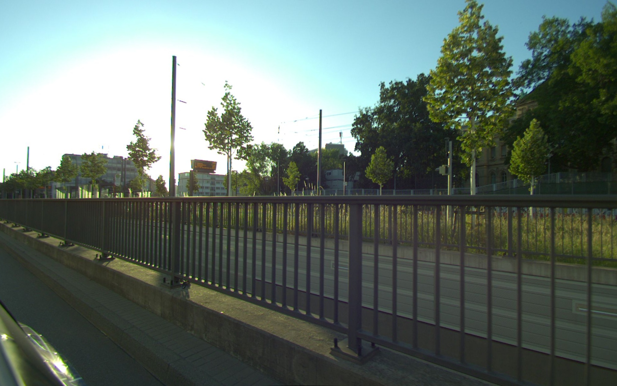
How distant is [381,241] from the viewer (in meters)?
8.44

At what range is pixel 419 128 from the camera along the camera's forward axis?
43668 mm

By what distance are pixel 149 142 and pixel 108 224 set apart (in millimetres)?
17864

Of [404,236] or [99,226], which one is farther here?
[404,236]

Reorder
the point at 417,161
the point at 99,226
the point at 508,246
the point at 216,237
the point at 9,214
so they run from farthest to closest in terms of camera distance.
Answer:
the point at 417,161
the point at 9,214
the point at 216,237
the point at 508,246
the point at 99,226

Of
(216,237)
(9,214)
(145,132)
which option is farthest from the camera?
(145,132)

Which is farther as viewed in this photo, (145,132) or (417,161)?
(417,161)

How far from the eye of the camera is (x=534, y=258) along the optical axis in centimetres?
641

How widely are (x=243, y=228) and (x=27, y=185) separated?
52.8 meters

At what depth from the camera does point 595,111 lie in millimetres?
26928

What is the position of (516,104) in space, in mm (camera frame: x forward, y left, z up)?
(8176, -5430, 2179)

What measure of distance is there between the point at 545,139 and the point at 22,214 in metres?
24.5

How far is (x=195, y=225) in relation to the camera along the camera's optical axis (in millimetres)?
14042

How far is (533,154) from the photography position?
19.0m

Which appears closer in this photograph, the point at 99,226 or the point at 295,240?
the point at 99,226

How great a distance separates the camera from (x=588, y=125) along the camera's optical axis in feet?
89.2

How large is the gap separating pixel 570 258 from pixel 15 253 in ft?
40.3

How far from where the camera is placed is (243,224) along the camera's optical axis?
39.3ft

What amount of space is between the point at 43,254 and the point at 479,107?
1081 centimetres

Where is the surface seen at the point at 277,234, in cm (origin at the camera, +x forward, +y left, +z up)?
(1018, 83, -130)

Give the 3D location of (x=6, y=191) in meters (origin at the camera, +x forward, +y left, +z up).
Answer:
(67.65, 62.76, 0.11)

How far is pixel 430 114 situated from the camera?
26.7 ft

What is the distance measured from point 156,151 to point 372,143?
117 ft
